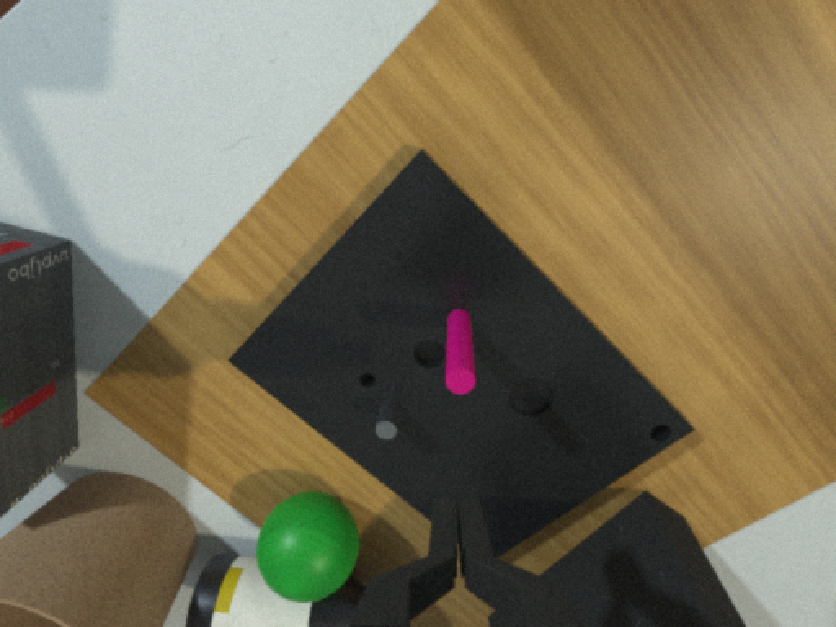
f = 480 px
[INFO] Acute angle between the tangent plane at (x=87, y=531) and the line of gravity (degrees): 6°
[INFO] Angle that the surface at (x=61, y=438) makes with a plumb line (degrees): 0°
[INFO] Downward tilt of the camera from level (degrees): 67°
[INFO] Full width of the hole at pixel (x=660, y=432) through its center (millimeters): 10 mm
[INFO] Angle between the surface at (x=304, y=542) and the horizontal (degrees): 51°
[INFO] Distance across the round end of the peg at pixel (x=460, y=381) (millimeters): 11 mm
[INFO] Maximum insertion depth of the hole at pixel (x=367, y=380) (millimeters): 8 mm
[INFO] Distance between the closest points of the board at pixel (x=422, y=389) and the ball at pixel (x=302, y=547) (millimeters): 25 mm
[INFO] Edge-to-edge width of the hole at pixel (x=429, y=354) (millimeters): 16 mm
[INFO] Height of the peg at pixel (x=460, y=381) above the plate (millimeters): 57 mm
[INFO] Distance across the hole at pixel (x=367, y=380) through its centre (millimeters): 8 mm
